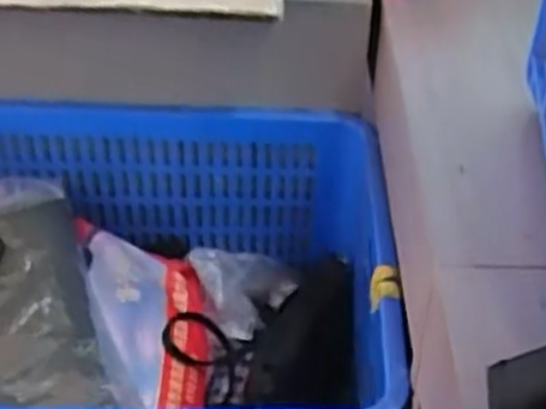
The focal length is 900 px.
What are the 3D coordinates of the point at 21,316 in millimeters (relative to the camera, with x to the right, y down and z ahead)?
(-236, 106, 881)

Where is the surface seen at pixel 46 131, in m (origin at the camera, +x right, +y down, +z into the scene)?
(-0.235, -0.077, 0.976)

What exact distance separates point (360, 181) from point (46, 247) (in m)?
0.33

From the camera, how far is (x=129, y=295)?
0.96 metres

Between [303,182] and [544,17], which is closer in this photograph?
[544,17]

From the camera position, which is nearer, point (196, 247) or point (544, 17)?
point (544, 17)

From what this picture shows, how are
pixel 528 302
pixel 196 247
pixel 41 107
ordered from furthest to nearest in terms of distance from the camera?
1. pixel 196 247
2. pixel 41 107
3. pixel 528 302

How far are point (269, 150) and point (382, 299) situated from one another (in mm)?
271

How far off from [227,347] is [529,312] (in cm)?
48.8

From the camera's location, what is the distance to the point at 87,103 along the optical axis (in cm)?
95.5

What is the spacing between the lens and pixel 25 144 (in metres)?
0.98

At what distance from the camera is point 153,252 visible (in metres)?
1.05

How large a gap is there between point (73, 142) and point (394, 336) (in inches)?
16.89

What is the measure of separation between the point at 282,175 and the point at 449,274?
418 millimetres

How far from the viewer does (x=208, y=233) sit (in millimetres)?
1066

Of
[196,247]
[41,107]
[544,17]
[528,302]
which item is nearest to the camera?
[528,302]

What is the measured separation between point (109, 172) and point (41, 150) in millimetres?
73

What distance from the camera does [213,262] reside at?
104.3cm

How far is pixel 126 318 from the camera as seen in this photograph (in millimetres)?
946

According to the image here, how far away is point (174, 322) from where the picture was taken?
0.96 meters

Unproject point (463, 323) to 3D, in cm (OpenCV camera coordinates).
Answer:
(12.9, 8.0, 59.7)

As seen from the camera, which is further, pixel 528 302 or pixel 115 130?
pixel 115 130

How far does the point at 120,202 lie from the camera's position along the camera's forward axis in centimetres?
102.3
